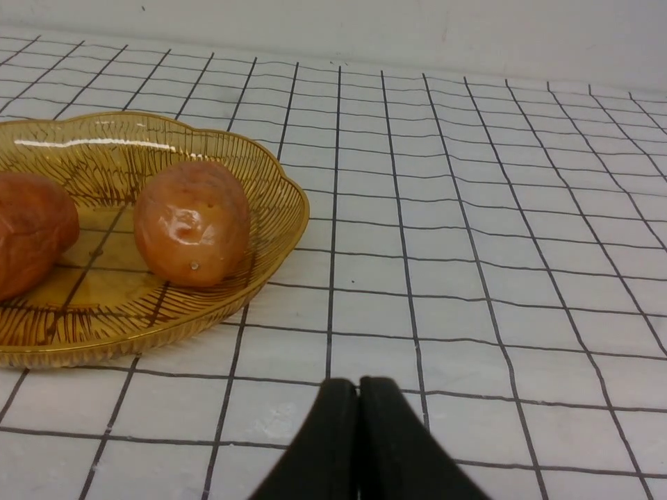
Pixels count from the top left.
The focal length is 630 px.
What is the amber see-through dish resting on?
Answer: A white surface with a black grid
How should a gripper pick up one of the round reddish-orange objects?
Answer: Close gently around its sides and lift it straight up, clear of the dish's rim.
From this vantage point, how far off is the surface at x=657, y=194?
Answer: 0.510 m.
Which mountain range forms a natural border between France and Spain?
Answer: The Pyrenees
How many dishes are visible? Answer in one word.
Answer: One
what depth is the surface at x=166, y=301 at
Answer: 0.351 m.
